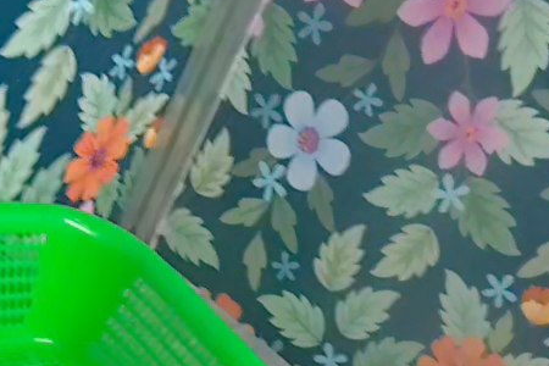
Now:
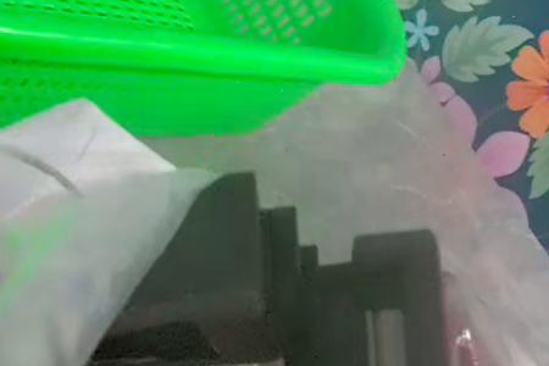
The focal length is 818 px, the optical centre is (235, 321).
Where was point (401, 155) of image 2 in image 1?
out of view
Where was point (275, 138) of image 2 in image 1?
out of view
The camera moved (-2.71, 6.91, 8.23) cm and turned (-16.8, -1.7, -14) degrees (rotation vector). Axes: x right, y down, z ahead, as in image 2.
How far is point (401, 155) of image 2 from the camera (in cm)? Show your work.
Match in image 1: out of view, so can't triangulate
Depth ≈ 60.6 cm
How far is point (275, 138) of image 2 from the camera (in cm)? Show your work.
Match in image 1: out of view, so can't triangulate
Depth ≈ 51.5 cm
